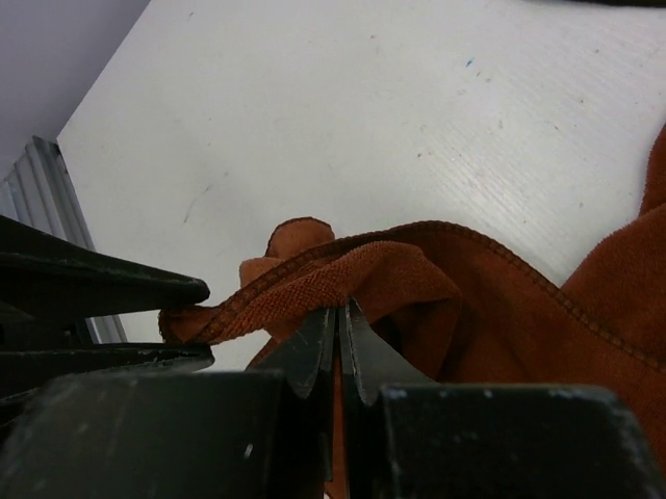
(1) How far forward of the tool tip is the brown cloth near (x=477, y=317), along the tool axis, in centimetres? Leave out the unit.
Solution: 2.4
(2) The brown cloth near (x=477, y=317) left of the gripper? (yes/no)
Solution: No.
